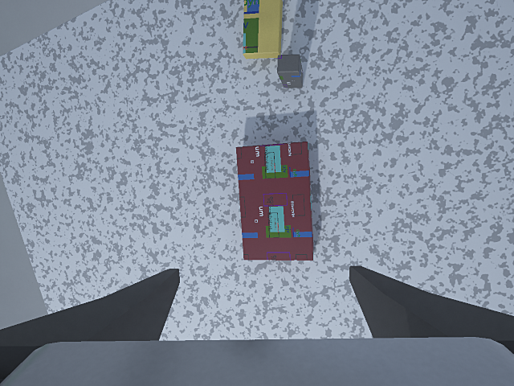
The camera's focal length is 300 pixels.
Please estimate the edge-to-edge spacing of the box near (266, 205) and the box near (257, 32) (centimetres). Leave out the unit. 8
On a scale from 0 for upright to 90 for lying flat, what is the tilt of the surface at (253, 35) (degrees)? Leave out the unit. 90
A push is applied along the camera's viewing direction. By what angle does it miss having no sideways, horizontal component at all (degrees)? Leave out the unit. 13
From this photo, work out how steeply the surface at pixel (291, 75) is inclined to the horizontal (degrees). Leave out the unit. 88
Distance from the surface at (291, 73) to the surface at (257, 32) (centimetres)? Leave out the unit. 7
